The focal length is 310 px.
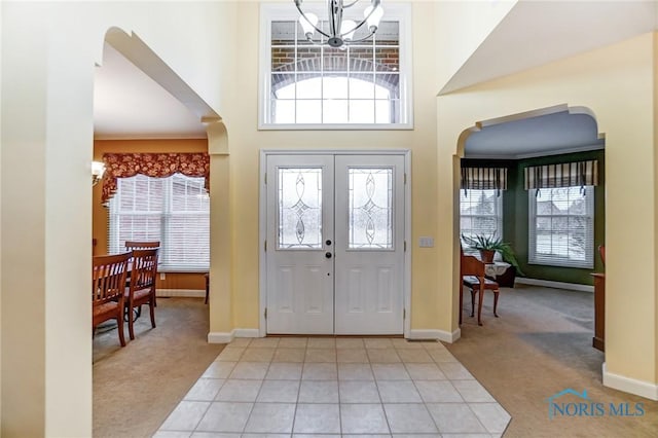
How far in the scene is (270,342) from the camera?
3221 mm

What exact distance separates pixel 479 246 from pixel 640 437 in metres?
4.25

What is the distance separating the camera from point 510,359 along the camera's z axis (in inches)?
113

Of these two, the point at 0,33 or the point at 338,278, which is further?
the point at 338,278

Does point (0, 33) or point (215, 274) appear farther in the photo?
point (215, 274)

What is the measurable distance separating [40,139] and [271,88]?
2634 mm

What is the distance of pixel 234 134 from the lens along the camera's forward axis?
329cm

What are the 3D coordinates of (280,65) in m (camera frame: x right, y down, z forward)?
(-0.55, -1.72, 3.49)

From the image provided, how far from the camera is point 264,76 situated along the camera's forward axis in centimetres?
339

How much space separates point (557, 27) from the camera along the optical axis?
2139 millimetres

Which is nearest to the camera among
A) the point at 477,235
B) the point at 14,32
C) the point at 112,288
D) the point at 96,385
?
the point at 14,32

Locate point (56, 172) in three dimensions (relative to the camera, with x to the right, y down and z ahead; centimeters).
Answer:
(-103, -18, 117)

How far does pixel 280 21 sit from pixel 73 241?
3.18 metres

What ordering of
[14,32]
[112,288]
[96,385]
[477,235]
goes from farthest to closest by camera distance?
[477,235] → [112,288] → [96,385] → [14,32]

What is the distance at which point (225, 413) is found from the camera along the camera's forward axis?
2066 mm

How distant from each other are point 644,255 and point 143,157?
19.6ft

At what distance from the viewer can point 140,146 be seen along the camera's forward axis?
4953mm

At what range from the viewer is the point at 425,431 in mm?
1899

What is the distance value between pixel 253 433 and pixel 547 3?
10.5 ft

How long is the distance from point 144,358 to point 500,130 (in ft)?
17.1

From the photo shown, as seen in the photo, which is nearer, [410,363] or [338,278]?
[410,363]

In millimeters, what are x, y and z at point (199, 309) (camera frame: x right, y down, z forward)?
(-1798, 1268, 4348)

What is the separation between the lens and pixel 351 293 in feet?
11.0
